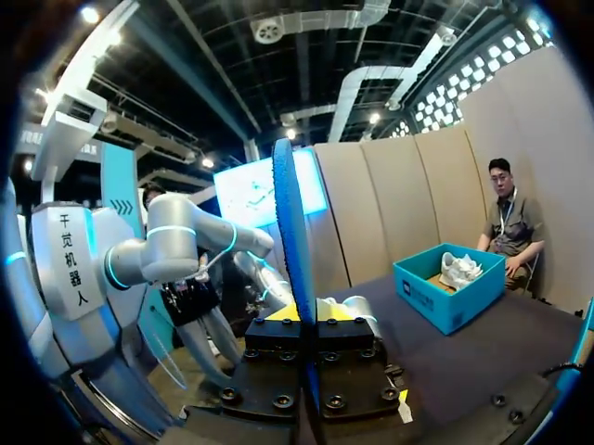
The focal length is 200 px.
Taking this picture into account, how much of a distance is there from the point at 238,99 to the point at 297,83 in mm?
1424

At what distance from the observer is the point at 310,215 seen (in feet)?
6.491

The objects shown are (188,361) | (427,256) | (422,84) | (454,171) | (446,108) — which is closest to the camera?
(427,256)

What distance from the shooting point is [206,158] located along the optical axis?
4.973 m

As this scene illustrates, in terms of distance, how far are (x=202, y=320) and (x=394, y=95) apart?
602.6 centimetres

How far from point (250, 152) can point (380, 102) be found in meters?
4.146

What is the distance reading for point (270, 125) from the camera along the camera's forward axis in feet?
16.681

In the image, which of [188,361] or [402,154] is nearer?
[188,361]

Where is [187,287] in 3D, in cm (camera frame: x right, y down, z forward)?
(-77.5, 37.6, 101.1)

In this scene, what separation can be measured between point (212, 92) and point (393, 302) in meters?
4.414

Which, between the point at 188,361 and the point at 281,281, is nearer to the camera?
the point at 281,281

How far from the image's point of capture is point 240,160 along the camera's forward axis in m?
5.483

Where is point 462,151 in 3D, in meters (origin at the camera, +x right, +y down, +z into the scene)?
(2.083, -1.049, 1.917)

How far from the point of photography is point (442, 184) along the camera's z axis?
6.995ft

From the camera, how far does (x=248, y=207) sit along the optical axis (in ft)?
5.993

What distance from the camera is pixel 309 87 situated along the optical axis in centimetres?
383.3

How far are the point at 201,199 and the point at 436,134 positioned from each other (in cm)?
328.8

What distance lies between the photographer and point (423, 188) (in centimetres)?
221.5

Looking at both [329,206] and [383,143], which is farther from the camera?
[383,143]

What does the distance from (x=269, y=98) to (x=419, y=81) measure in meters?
4.072

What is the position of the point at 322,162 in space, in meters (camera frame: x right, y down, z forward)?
(0.128, -0.689, 1.976)

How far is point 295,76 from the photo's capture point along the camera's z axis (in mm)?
3376

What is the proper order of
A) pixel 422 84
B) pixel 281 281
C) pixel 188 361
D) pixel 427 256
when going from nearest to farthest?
pixel 281 281, pixel 427 256, pixel 188 361, pixel 422 84
